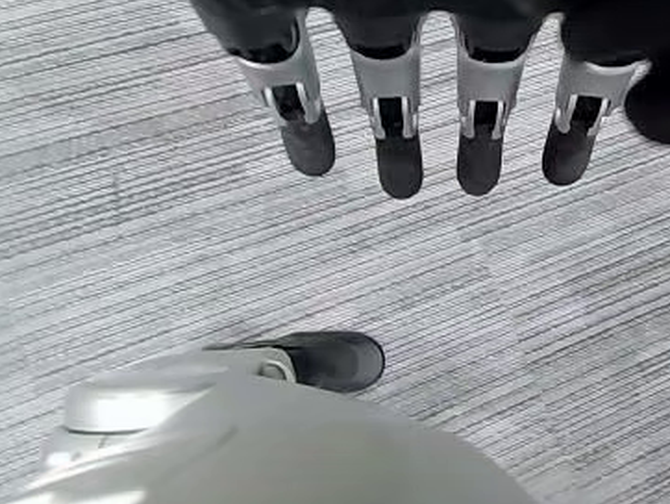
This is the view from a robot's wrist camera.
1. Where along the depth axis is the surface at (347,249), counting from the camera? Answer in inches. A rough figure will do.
22 in
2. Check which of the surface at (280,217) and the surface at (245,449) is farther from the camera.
The surface at (280,217)
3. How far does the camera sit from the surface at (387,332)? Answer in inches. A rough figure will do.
22 in
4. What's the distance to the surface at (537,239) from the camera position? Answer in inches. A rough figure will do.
22 in
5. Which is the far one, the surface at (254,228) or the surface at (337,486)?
The surface at (254,228)
